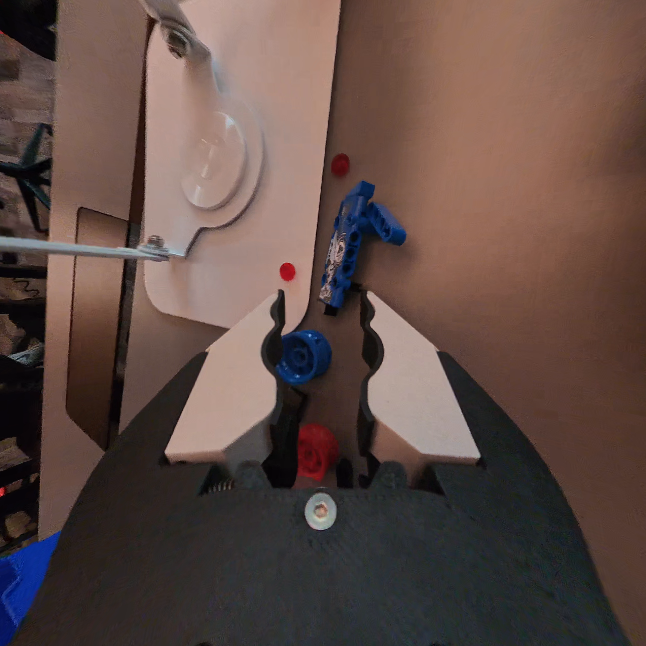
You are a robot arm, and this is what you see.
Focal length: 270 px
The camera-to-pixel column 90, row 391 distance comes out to 30.9 cm.
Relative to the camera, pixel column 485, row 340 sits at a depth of 13.0 cm.
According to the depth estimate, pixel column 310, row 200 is 16.3 cm from the camera.
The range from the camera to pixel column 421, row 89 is 13.4 cm.
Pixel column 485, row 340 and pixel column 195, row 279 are 20.0 cm apart.
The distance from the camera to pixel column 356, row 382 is 16.2 cm.
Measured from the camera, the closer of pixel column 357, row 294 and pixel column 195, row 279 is pixel column 357, row 294.
